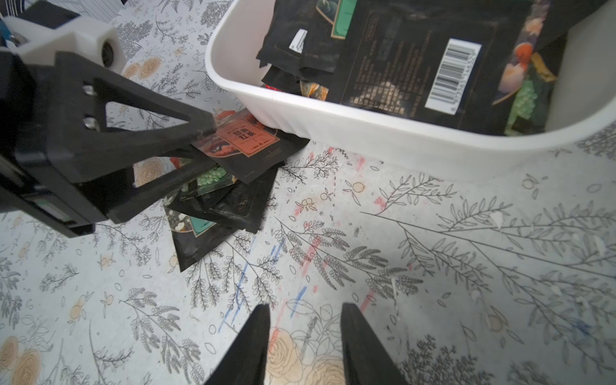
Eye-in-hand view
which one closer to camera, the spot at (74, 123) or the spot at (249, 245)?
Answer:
The spot at (74, 123).
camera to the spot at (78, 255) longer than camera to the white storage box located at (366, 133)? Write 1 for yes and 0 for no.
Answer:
1
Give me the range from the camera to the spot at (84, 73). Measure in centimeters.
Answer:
About 11.7 centimeters.
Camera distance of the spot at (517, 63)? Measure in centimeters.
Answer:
About 12.0 centimeters.
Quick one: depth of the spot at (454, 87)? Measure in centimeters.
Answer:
About 12.1 centimeters.
